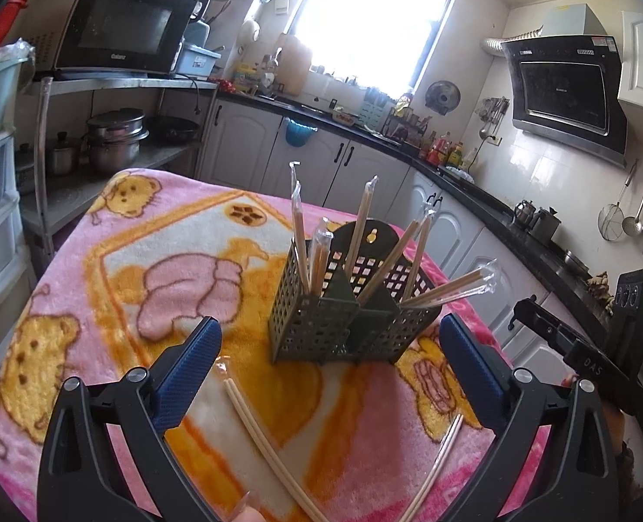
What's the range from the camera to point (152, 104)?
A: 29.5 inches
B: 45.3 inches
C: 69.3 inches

B

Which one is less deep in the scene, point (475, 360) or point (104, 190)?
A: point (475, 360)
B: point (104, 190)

A

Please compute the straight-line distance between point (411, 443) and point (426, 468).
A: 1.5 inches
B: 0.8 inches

A

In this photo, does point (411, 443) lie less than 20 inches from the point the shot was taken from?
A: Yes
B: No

A

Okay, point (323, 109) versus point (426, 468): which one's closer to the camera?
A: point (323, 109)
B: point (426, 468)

B

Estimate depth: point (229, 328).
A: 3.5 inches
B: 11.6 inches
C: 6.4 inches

B

